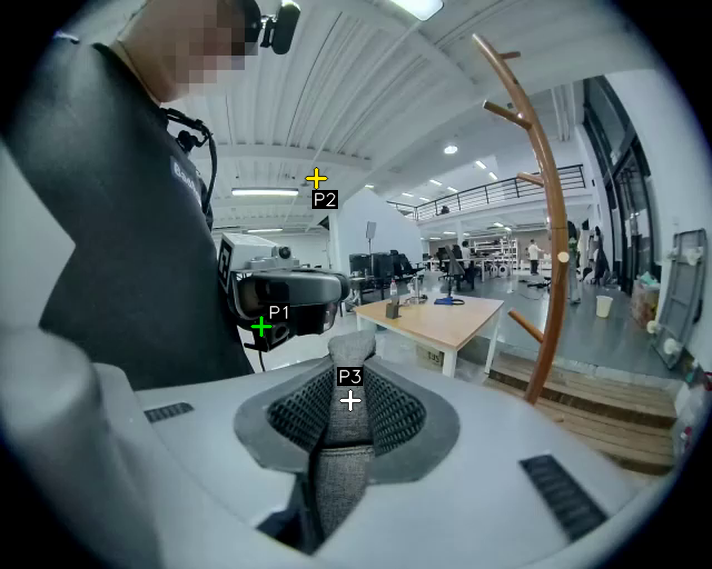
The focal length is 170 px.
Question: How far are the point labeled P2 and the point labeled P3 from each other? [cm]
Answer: 379.7 cm.

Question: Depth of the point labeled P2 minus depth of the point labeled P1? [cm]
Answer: 291.4 cm.

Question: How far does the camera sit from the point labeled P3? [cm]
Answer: 9.0 cm.

